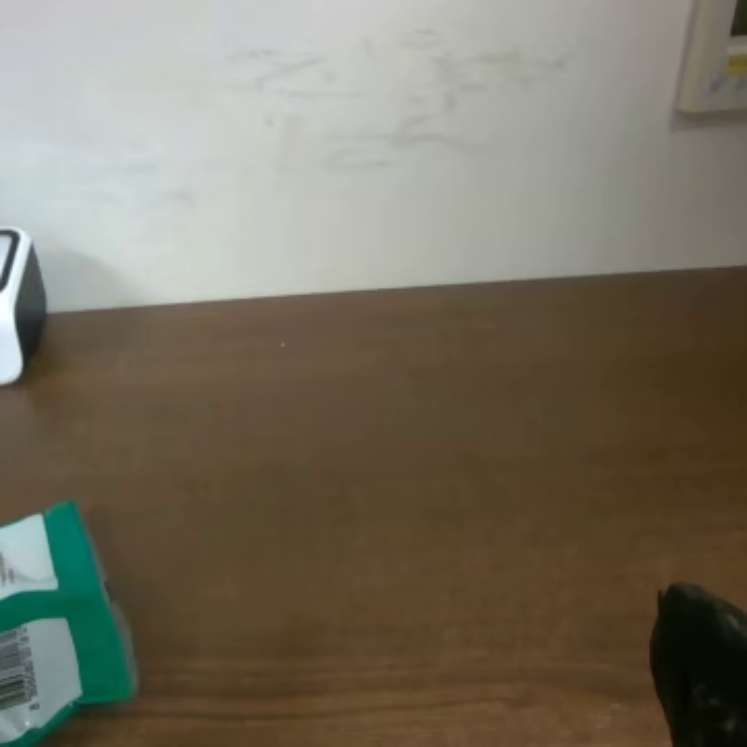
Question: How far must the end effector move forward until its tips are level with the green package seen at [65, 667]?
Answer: 0.125 m.

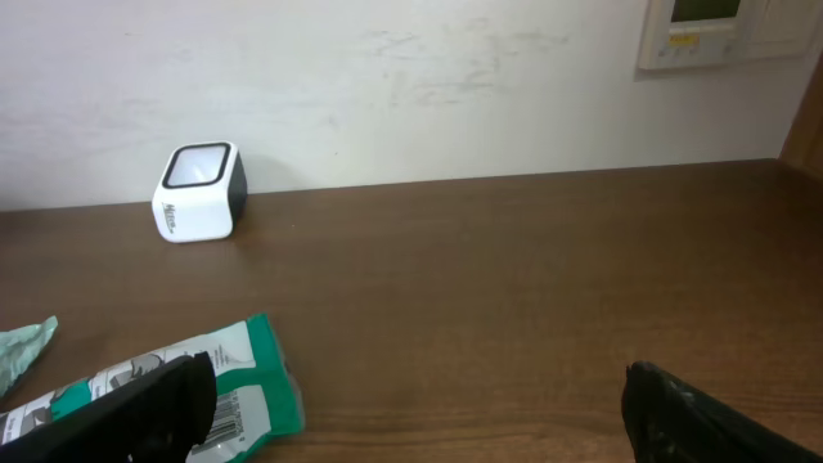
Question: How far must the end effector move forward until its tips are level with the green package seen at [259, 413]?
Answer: 0.125 m.

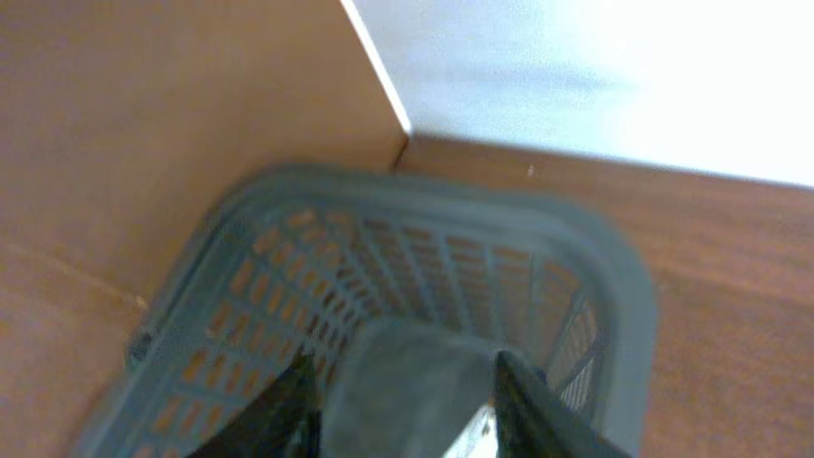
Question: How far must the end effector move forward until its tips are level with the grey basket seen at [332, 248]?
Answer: 0.272 m.

